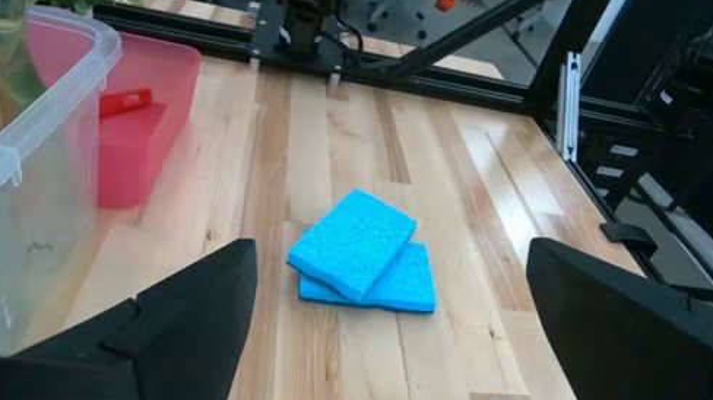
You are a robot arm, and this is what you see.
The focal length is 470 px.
Input: Give me the depth of the point at (259, 171).
A. 17.8 in
B. 12.4 in
Output: A
Input: hey which is further back, the point at (693, 324) or the point at (252, 181)
A. the point at (693, 324)
B. the point at (252, 181)
Output: B
Input: Depth estimate for the point at (224, 250), please.
A. 1.9 in
B. 3.9 in
C. 17.5 in
D. 8.3 in
Output: B
Input: Is the point at (212, 371) in front of the point at (243, 136), as seen from the camera?
A. Yes
B. No
Output: A
Input: Tell me the distance from the camera to the point at (418, 320).
A. 14.3 in
B. 6.8 in
Output: A
